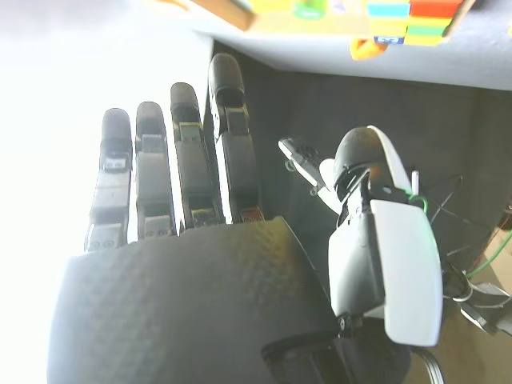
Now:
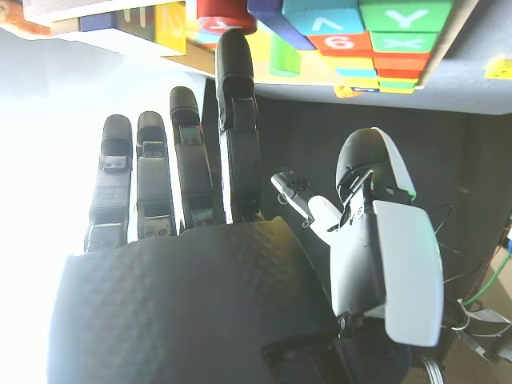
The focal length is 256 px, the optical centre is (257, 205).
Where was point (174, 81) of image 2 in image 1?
[179, 41]
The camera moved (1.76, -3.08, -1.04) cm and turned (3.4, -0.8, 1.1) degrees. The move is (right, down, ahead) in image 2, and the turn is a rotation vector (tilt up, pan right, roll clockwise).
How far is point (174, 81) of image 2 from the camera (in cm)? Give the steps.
In image 1: (179, 41)
Lens distortion: too large to triangulate
Estimated depth ≈ 49.7 cm
